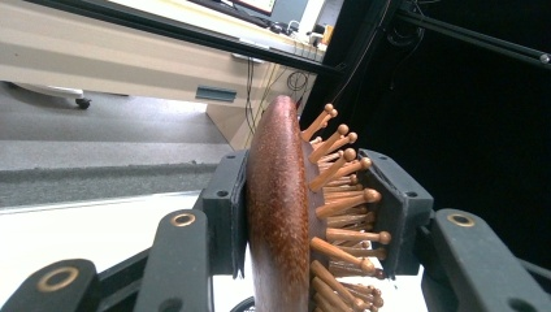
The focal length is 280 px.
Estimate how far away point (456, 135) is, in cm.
115.1
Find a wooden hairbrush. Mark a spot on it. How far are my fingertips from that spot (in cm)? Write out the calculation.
Where the fingertips would meet: at (301, 172), depth ~ 11.2 cm
Wooden hairbrush: at (304, 256), depth ~ 7.2 cm
Ahead = object depth - fingertip depth = 7.2 - 11.2 = -4.0 cm
Right of the fingertips ~ -0.3 cm
Down from the fingertips ~ 1.9 cm
Straight-line distance = sqrt(ahead**2 + right**2 + down**2) = sqrt((-4.0)**2 + (-0.3)**2 + 1.9**2) = 4.4 cm
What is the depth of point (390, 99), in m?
1.39
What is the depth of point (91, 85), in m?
1.12
